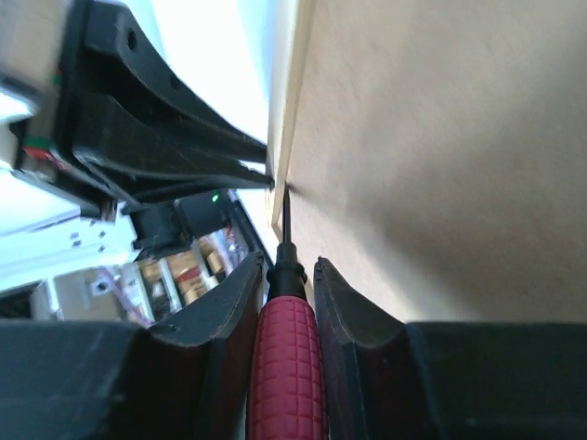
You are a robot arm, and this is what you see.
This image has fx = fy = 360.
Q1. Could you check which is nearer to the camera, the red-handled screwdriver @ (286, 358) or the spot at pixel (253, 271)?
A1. the red-handled screwdriver @ (286, 358)

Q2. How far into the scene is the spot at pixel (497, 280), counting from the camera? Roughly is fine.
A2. 0.09 m

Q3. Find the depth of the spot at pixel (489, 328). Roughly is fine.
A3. 0.03 m

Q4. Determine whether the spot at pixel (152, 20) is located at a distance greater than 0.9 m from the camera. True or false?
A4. false

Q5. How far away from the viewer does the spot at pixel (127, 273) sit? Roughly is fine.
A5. 4.01 m

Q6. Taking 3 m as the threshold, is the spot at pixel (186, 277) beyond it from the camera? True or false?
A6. true

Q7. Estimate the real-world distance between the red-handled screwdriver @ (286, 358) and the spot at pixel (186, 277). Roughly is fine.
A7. 4.13 m

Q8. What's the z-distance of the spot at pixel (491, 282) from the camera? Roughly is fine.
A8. 0.09 m

